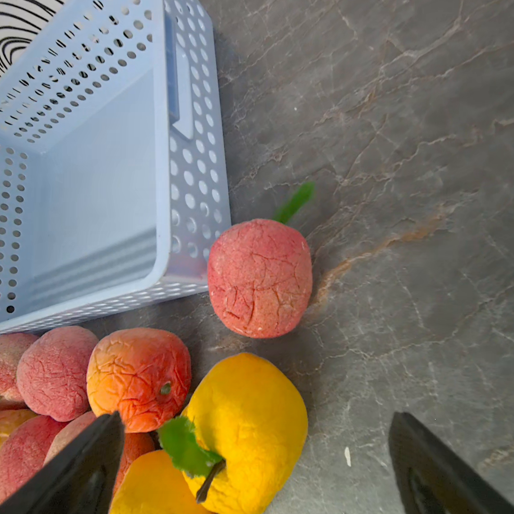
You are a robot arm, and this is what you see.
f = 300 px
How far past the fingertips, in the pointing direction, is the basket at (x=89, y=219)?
~25.3cm
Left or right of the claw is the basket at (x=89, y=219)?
left
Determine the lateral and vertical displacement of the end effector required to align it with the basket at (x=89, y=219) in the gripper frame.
18.8cm to the left, 3.0cm down
